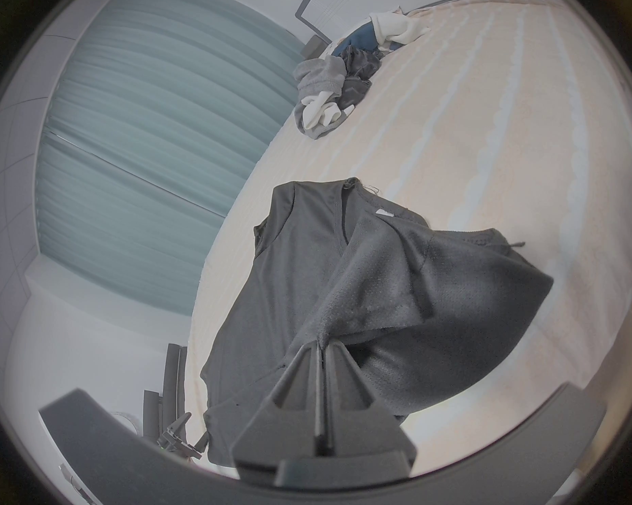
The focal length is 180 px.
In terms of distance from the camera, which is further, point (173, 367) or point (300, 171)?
point (173, 367)

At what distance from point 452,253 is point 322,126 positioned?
1.244 feet

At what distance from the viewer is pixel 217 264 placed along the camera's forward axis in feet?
2.576

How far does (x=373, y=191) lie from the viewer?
181 millimetres

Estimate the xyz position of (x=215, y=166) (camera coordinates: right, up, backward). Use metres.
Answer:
(-0.874, 0.738, -1.306)

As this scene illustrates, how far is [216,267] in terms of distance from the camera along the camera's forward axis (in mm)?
786

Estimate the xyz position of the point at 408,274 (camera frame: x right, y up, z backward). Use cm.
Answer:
(6.0, -1.5, -10.5)

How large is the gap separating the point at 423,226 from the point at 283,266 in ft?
0.687

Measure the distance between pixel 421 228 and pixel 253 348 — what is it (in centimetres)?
28.1

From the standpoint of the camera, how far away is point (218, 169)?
1.325 m

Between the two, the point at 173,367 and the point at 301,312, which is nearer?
the point at 301,312

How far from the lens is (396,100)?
0.688ft

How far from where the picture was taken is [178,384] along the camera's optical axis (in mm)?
1333

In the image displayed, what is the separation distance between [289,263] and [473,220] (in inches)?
8.90

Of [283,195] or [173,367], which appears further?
[173,367]

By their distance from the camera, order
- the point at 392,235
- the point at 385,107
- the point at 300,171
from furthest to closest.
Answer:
the point at 300,171, the point at 385,107, the point at 392,235

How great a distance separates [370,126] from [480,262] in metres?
0.261

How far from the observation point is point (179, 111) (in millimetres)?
946

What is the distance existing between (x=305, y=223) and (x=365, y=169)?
11.4cm

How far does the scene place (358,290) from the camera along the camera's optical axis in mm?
106

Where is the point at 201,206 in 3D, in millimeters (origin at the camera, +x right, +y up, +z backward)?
(-1070, 428, -1439)

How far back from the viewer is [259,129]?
126.3 cm

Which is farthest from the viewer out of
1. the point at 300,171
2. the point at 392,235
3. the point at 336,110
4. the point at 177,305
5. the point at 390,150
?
the point at 177,305
